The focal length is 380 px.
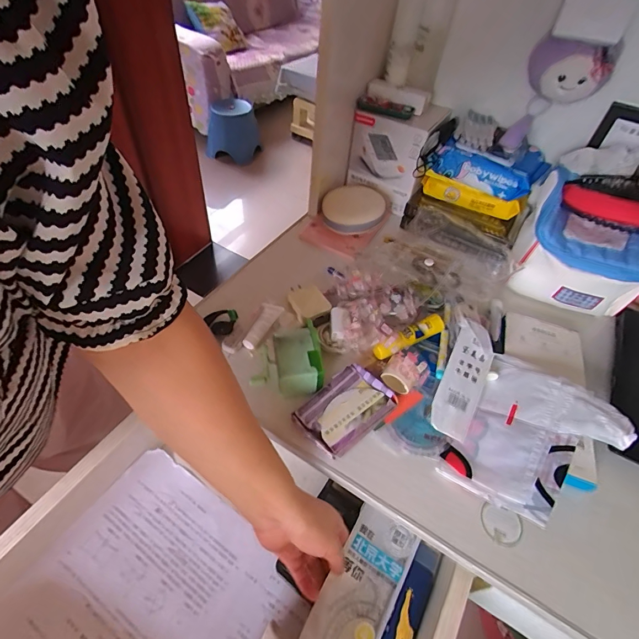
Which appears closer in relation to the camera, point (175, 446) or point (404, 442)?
point (175, 446)

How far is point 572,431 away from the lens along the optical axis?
39.7 centimetres

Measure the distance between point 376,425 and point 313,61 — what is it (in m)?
2.373

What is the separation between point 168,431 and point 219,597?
0.825ft

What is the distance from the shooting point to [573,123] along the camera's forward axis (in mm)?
681

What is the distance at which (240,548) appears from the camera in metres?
0.469

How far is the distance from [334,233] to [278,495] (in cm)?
44.1

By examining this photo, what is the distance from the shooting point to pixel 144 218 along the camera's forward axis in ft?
0.819

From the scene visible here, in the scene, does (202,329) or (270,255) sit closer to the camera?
(202,329)

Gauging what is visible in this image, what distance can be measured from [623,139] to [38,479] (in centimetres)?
103.8

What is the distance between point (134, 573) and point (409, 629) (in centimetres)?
31.4

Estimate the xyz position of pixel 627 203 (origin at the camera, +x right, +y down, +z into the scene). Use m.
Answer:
(0.391, -0.147, 0.483)

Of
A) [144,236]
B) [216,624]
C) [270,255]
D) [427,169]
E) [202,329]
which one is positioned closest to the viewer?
[144,236]

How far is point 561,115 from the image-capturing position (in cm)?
66.9

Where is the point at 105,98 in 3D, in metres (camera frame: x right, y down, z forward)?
(-0.099, -0.102, 0.176)

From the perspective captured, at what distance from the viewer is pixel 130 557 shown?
0.454 metres

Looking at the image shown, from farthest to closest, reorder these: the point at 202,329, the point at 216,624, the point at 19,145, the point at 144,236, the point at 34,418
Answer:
the point at 216,624, the point at 34,418, the point at 202,329, the point at 144,236, the point at 19,145

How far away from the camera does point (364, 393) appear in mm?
439

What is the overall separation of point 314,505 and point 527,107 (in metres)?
0.644

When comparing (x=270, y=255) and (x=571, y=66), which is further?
(x=270, y=255)

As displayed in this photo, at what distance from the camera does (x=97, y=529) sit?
46.5cm

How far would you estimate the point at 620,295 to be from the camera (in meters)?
0.517

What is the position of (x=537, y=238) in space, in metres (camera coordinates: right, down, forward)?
(0.297, -0.111, 0.518)
